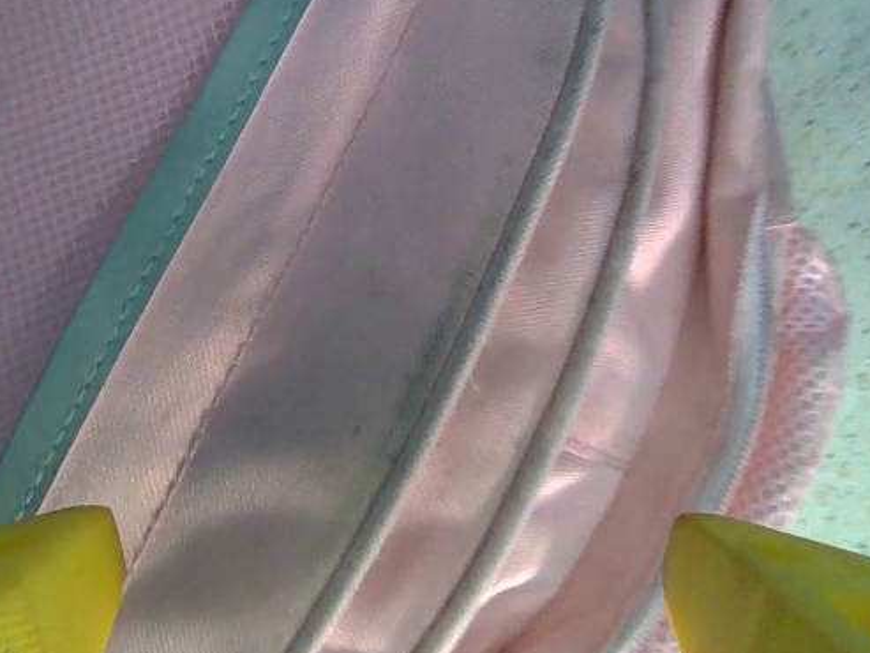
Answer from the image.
Prompt: Would you say the bag located at 449,138 is less than 130 mm from the gripper's fingertips? Write 1 for yes and 0 for no.
Response: 1

